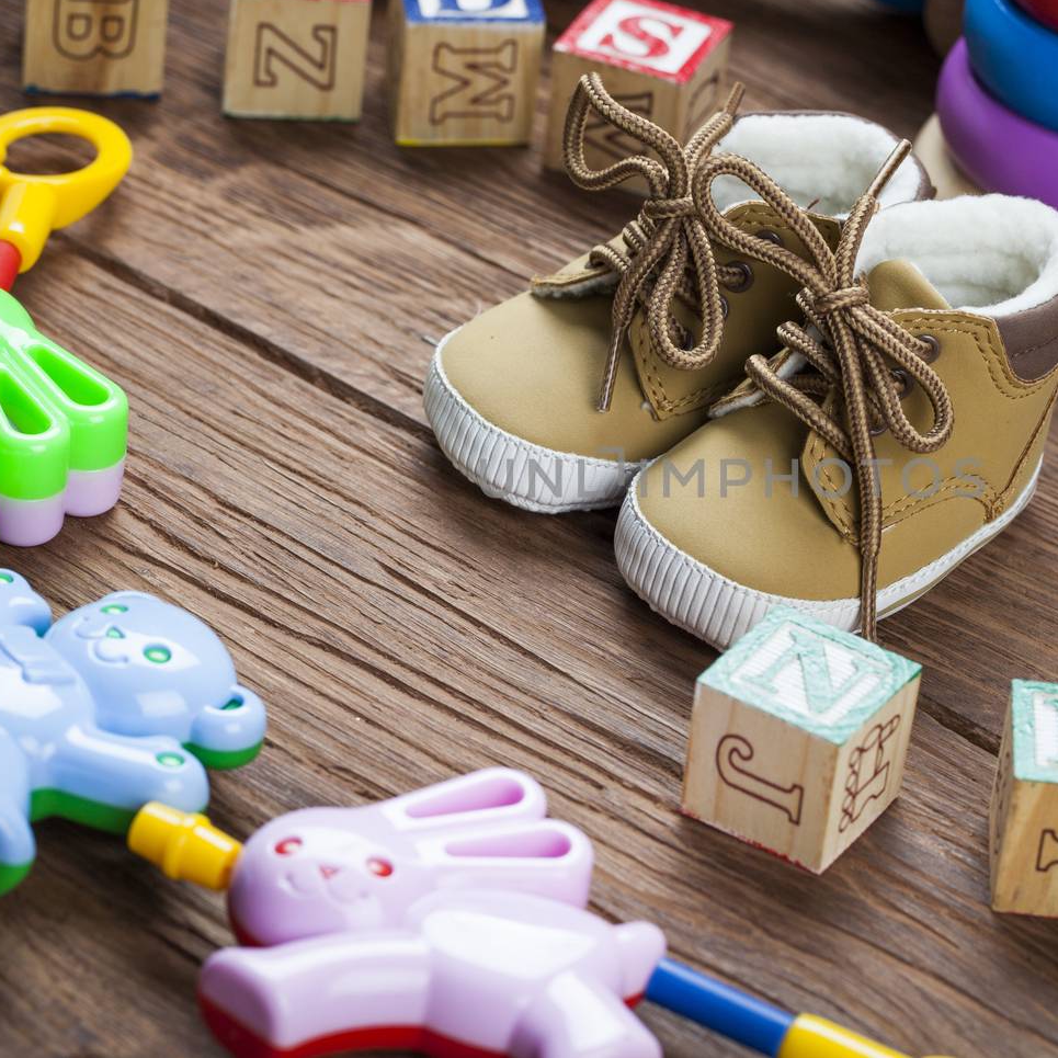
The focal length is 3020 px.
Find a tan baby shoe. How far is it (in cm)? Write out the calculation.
Position in the image: (648, 300)
Edges: (469, 476), (844, 115)
Apparent size = √((844 - 469)² + (476 - 115)²) = 521 px
Actual size ≈ 9.3 cm
Depth = focal length × actual size / apparent size = 3020 × 9.3 / 521 = 53.9 cm
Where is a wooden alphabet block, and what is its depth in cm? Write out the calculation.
Position in the image: (800, 739)
Edges: (741, 838), (856, 637)
Apparent size = √((856 - 741)² + (838 - 637)²) = 232 px
Actual size ≈ 3.7 cm
Depth = focal length × actual size / apparent size = 3020 × 3.7 / 232 = 48.2 cm
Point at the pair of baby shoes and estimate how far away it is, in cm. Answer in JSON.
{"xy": [772, 371], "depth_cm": 52.7}
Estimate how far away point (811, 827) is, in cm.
47.7
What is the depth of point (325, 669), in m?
0.505
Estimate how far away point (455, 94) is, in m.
0.634
